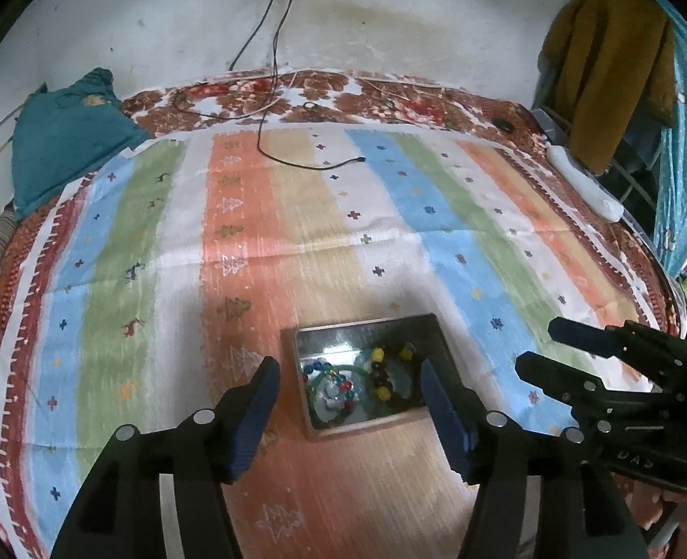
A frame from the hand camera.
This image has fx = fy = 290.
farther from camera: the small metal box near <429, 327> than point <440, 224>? No
